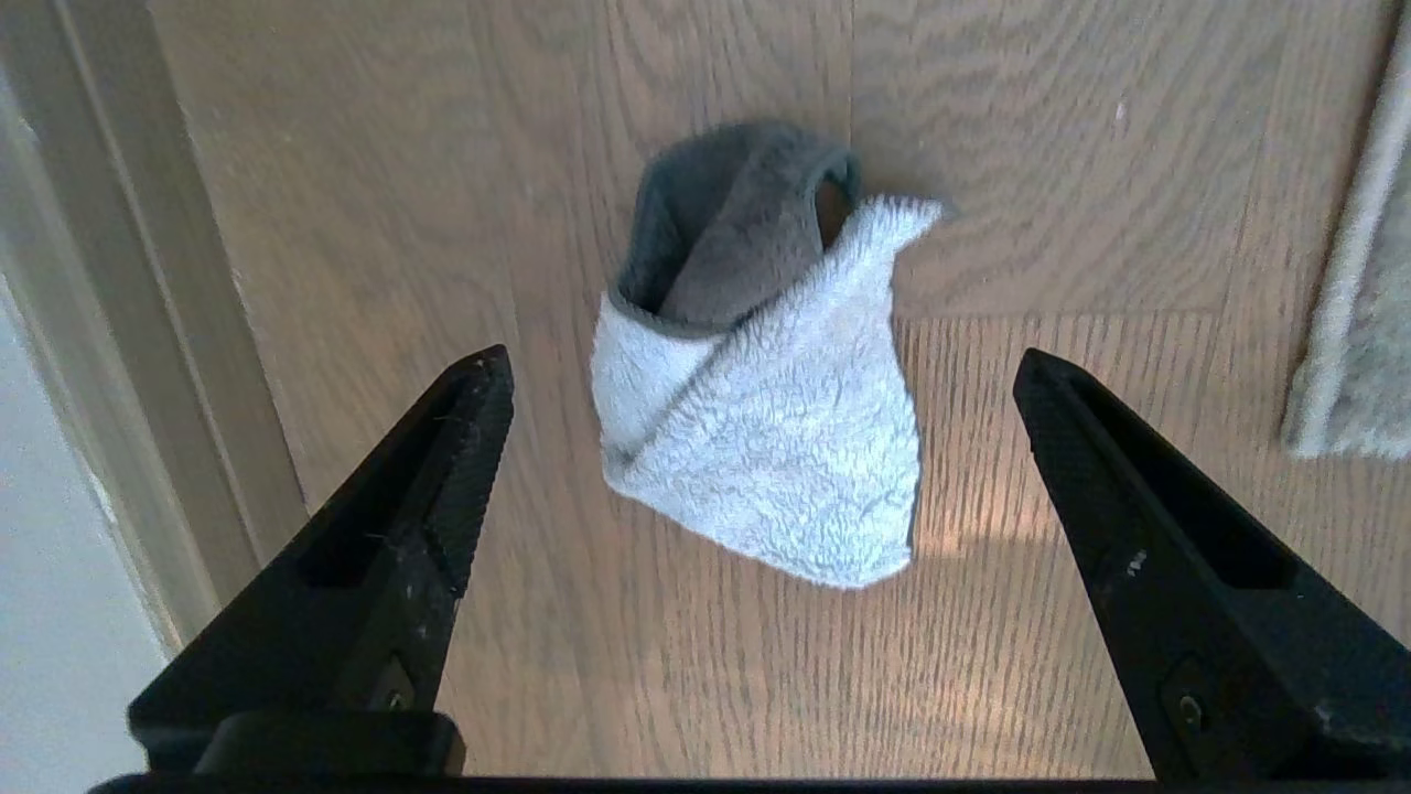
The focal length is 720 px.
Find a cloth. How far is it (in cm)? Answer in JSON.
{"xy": [756, 415], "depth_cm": 22.4}
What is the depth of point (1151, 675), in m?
0.085
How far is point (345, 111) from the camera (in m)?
0.248
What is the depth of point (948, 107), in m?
0.226
